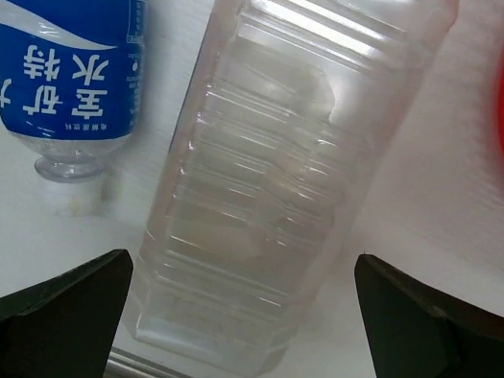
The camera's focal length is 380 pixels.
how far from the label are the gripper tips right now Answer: About 0.109m.
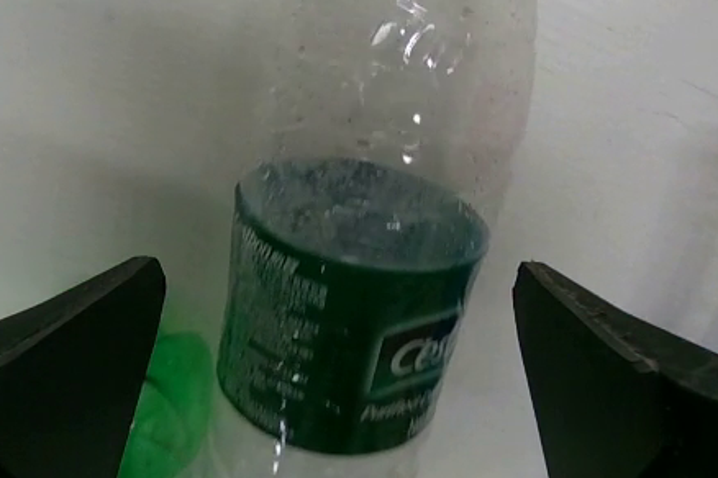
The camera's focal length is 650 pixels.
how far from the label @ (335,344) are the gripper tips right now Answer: About 0.016m.
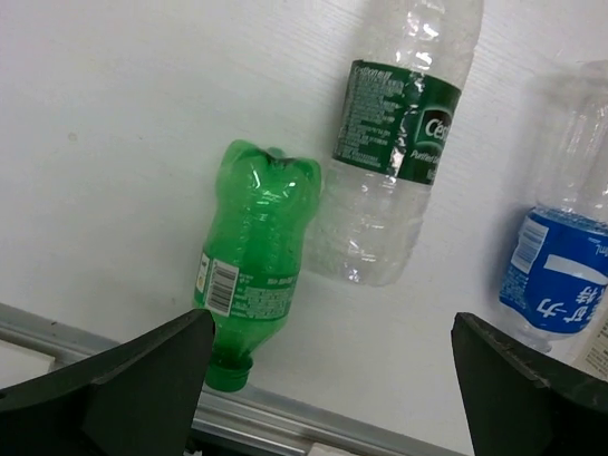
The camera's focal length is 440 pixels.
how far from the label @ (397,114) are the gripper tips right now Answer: About 0.128m.
